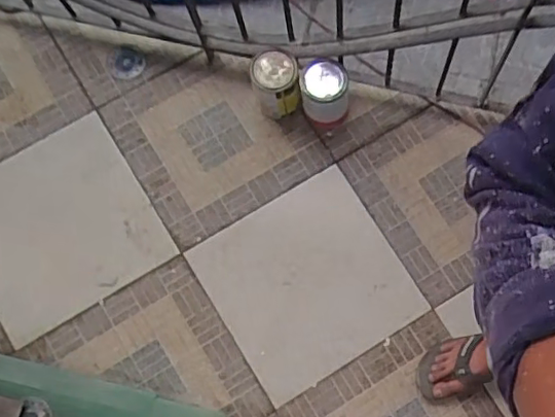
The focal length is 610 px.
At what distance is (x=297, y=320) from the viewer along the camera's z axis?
1270 millimetres

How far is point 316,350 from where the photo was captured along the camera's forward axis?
124.8cm

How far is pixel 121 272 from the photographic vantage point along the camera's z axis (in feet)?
4.41

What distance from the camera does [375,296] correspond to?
1.27 meters

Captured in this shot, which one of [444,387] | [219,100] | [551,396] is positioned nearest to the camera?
[551,396]

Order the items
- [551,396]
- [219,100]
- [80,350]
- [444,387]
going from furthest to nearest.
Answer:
[219,100] → [80,350] → [444,387] → [551,396]

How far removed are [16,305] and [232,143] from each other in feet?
1.84

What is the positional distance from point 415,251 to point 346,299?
18.0 centimetres

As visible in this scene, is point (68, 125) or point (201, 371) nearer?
point (201, 371)

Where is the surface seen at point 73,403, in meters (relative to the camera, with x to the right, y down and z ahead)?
(-0.380, 0.369, 1.180)

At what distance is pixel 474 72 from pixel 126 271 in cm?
88.6

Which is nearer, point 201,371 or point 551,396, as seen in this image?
point 551,396

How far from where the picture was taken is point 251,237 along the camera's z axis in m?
1.32

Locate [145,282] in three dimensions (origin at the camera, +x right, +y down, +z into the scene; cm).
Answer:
(-27.5, 16.0, 132.8)

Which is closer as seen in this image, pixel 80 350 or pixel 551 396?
pixel 551 396

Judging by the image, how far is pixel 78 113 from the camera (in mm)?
1483

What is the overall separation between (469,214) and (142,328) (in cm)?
73.8

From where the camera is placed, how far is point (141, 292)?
1323 millimetres

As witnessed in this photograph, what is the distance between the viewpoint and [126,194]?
4.552 ft

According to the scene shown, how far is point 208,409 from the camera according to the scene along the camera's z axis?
123.8 cm

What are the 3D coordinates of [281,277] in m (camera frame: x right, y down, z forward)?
(0.010, 0.148, 1.295)

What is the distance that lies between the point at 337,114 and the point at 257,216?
0.29 metres

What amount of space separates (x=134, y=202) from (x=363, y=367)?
0.61m
